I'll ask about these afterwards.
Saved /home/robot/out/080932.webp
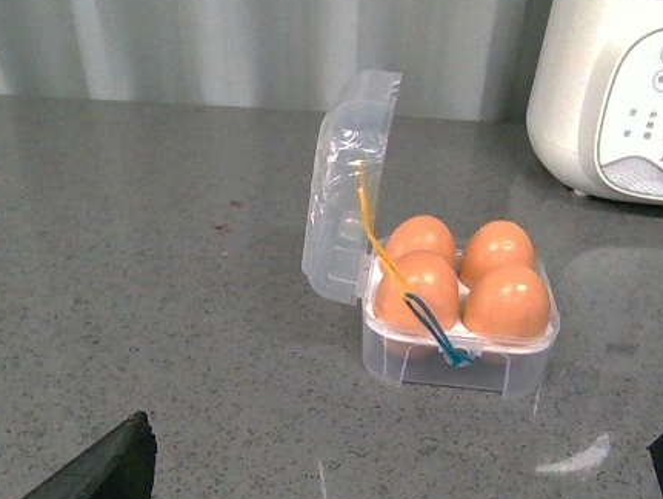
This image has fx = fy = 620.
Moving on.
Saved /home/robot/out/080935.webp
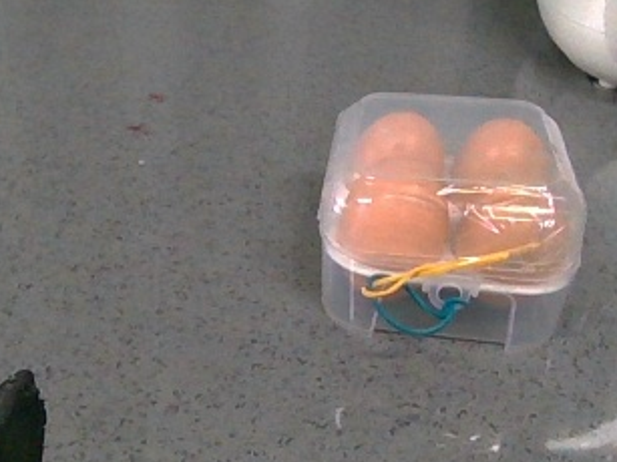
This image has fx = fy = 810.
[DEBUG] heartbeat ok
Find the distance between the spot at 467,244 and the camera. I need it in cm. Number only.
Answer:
30.1
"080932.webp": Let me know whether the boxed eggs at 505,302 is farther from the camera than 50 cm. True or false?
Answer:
False.
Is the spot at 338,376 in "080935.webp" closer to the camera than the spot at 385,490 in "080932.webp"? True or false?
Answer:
False.
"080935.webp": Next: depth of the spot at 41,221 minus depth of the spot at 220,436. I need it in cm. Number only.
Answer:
10.5
